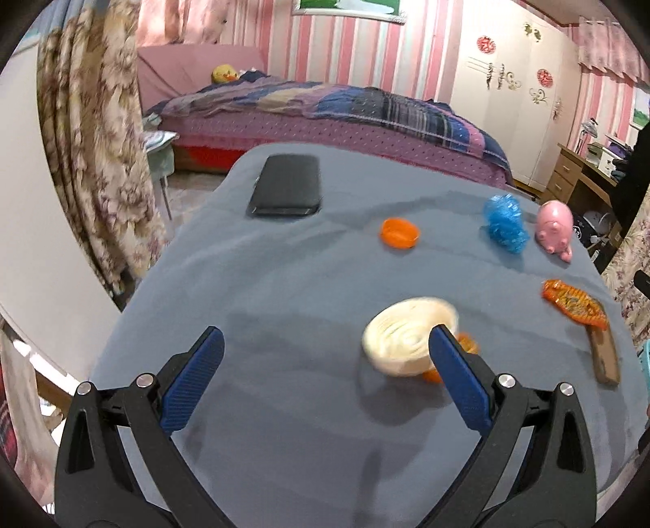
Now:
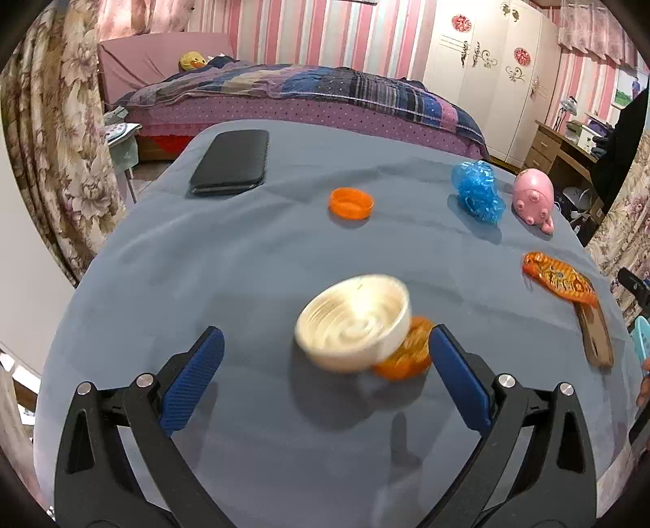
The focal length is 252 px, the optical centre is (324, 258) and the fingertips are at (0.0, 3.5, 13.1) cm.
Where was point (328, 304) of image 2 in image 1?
[388, 321]
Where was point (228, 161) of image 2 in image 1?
[285, 184]
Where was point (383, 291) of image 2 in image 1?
[434, 312]
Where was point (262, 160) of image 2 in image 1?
[317, 186]
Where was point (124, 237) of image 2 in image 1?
[186, 250]
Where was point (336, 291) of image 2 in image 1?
[394, 310]
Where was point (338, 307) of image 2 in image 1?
[397, 323]
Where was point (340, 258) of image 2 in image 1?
[392, 282]
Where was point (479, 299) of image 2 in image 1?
[505, 320]
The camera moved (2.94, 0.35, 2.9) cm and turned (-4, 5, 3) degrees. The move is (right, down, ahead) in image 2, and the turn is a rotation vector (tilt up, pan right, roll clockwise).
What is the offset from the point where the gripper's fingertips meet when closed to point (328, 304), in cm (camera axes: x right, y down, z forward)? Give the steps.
Same point in image 1: (388, 321)
Lens distortion: too large to triangulate
Estimated depth ≈ 14.1 cm
Right of the camera = (x − centre x) × depth ÷ focal length = (328 − 324) × 14.1 ÷ 252 = 0.2 cm
Down from the camera = (y − centre y) × depth ÷ focal length = (304 − 258) × 14.1 ÷ 252 = 2.6 cm
Offset = (right, down, depth) − fingertips = (0.2, 2.6, 14.1) − (0.0, 3.5, 13.1) = (0.2, -0.9, 1.0) cm
Between the fingers? maybe
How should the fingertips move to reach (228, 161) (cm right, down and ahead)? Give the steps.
Same point in image 1: (285, 184)
Lens distortion: too large to triangulate
Estimated depth ≈ 25.6 cm
Right of the camera ≈ -10.9 cm
Down from the camera ≈ -11.1 cm
Offset = (right, down, depth) − fingertips = (-10.9, -11.1, 25.6) − (0.0, 3.5, 13.1) = (-10.9, -14.6, 12.5) cm
Between the fingers? no
